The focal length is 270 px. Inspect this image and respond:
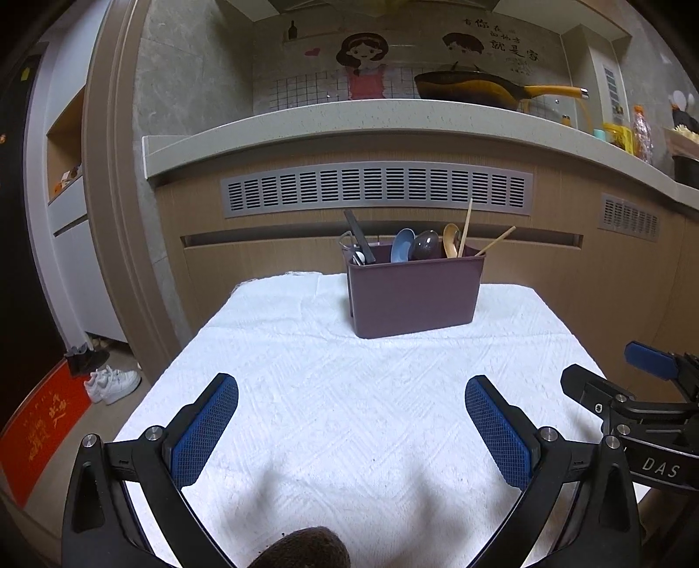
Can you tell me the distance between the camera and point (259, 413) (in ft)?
0.800

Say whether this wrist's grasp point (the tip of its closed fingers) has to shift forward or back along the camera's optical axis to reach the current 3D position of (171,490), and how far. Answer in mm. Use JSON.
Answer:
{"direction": "back", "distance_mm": 88}

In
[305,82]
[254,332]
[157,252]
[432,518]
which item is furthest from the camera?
[305,82]

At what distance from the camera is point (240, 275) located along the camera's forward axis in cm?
53.9

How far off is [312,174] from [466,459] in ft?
1.504

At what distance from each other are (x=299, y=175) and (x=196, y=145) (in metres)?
0.224

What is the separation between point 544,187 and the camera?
1.220 ft

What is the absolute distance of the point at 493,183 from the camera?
0.391 m

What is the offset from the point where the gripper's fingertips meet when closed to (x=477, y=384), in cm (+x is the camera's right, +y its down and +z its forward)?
(5.1, 0.1, -3.6)

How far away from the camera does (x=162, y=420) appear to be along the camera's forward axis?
8.68 inches

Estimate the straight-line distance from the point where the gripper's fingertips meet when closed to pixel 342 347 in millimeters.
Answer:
212

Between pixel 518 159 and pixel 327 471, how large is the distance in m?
0.527

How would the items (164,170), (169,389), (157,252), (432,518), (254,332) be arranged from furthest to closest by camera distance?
(157,252) > (164,170) > (254,332) > (169,389) > (432,518)

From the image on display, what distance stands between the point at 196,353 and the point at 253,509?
0.245m

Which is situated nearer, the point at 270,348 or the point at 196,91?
the point at 270,348

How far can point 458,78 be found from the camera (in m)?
0.446

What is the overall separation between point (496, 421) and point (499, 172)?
1.466 feet

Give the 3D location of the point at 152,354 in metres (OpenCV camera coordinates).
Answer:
(-0.494, 0.149, 0.527)

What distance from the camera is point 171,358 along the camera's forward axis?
0.547m

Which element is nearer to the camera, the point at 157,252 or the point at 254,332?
the point at 254,332

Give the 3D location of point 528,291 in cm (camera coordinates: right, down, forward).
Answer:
(34.1, -0.6, 43.6)

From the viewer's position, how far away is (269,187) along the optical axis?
17.66 inches

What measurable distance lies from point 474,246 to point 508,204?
0.103 meters

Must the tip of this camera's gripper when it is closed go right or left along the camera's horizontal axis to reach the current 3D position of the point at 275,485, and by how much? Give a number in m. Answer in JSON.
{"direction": "left", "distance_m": 0.061}

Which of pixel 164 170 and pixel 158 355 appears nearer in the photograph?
pixel 164 170

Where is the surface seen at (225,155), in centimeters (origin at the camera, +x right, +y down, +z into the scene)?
(-24.1, -26.7, 42.7)

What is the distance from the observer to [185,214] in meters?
0.491
